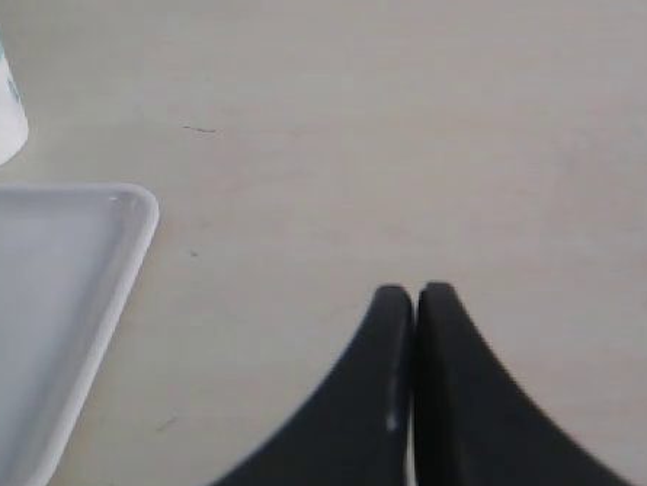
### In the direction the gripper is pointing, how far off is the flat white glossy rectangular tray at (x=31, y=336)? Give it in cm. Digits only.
17.1

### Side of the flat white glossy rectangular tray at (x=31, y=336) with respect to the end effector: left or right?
left

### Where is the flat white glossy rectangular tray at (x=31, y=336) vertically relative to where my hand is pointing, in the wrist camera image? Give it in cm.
down 11.9

